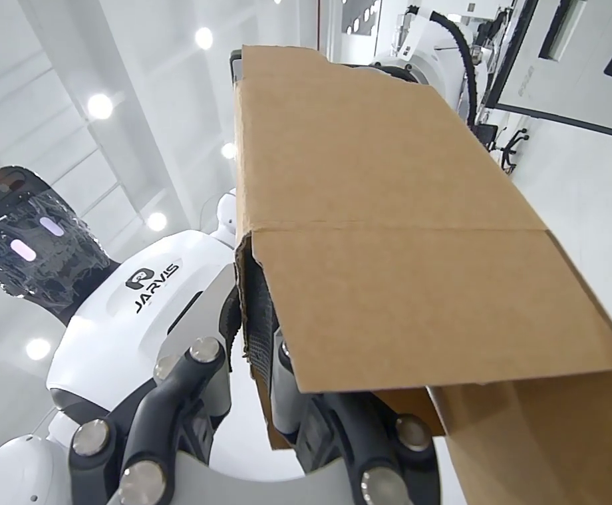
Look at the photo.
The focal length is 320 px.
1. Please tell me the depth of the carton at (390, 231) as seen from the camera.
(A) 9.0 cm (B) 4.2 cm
A
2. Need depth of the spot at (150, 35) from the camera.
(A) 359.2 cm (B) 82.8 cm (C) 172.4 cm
A
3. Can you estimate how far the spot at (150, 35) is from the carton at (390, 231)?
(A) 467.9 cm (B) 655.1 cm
A
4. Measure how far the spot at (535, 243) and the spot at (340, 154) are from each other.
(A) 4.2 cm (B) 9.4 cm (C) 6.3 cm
C
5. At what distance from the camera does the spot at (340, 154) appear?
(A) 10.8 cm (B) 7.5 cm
A
